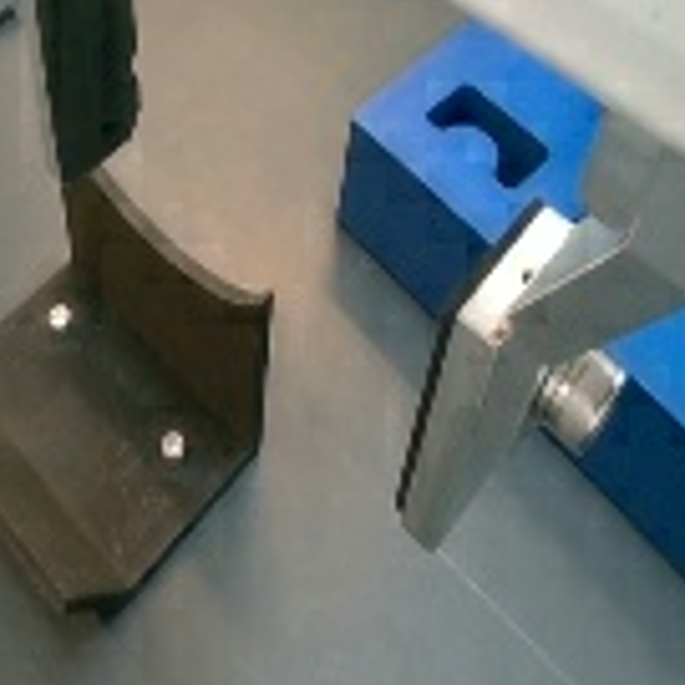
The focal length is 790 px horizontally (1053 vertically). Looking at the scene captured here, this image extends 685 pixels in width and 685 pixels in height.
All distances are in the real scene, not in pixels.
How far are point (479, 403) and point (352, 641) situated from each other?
20.7 centimetres

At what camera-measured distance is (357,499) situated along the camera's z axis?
0.337 metres

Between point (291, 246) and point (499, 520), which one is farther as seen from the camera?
point (291, 246)

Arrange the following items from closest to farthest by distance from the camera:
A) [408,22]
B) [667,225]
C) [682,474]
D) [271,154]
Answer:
[667,225] → [682,474] → [271,154] → [408,22]

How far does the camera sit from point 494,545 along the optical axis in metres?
0.336

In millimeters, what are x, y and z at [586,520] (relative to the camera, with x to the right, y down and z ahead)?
(101, 57, 349)

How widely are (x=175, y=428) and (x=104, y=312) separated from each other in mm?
61

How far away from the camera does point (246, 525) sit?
32.3 centimetres

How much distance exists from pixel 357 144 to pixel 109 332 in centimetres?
13.3

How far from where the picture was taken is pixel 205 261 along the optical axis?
1.287ft

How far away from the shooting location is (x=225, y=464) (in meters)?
0.328

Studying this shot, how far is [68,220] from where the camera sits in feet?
1.161

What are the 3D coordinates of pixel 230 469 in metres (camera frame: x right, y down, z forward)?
(-0.047, 0.040, 0.327)

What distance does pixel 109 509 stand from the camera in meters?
0.309

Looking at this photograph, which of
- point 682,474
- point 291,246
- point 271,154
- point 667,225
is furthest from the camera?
point 271,154

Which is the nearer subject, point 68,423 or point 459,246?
point 68,423

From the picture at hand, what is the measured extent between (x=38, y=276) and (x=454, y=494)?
11.80 inches

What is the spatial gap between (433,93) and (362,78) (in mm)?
93

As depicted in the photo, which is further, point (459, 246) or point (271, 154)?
point (271, 154)

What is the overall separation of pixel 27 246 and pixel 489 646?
257 mm

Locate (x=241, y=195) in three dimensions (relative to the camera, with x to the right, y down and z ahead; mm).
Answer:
(-54, -57, 418)

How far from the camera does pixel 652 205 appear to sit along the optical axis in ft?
0.307

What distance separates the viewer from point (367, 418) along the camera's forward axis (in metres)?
0.358
